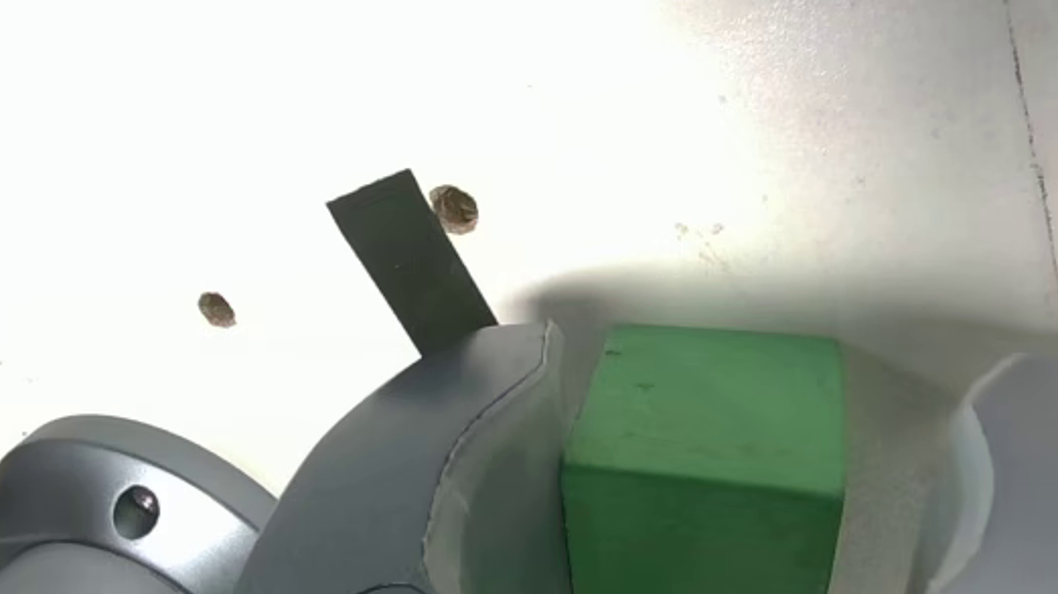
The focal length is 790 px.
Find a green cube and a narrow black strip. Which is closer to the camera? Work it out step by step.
Green cube: at (704, 465), depth ≈ 11.5 cm
Narrow black strip: at (388, 221), depth ≈ 14.5 cm
Comparison: 11.5 < 14.5
Closer to the camera: green cube
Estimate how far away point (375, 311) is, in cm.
15.8
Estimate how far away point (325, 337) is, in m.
0.166
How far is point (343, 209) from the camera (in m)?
0.146
